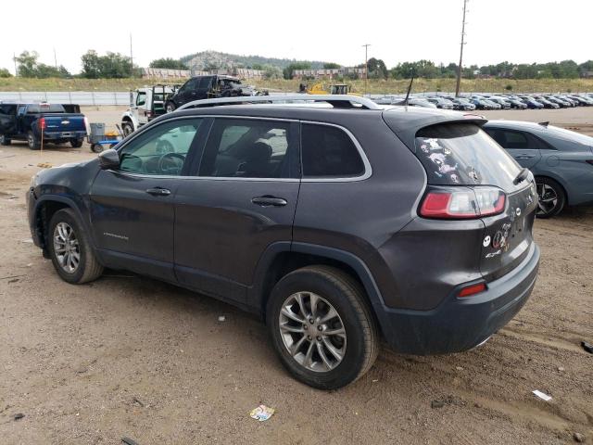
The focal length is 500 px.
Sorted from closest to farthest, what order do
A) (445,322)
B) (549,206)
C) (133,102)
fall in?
(445,322) → (549,206) → (133,102)

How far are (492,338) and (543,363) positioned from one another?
1.44ft

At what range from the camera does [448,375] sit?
345 cm

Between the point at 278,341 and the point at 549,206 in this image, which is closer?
the point at 278,341

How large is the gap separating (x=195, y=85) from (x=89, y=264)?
18249mm

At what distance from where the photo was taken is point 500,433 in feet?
9.32

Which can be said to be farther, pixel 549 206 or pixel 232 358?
pixel 549 206

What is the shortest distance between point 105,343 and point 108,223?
1.11m

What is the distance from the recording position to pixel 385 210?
2820 mm

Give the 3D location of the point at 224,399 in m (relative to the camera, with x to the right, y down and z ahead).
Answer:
(-0.46, 1.12, 3.16)

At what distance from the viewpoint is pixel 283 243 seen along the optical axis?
10.6 feet

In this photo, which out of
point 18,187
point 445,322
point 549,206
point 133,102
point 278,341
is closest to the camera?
point 445,322

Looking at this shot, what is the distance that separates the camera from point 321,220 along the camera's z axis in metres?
3.04

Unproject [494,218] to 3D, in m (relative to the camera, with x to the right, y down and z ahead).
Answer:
(1.12, -0.02, 2.82)

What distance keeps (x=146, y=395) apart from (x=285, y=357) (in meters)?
0.93

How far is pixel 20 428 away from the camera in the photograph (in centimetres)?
286

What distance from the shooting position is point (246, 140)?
11.9 ft

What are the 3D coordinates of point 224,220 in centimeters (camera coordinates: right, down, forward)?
(-51, -2, 353)

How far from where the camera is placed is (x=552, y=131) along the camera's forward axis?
8008 mm

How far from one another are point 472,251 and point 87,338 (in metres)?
2.97

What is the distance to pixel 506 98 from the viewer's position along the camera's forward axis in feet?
202

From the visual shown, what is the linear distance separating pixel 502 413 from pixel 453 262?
3.50 ft
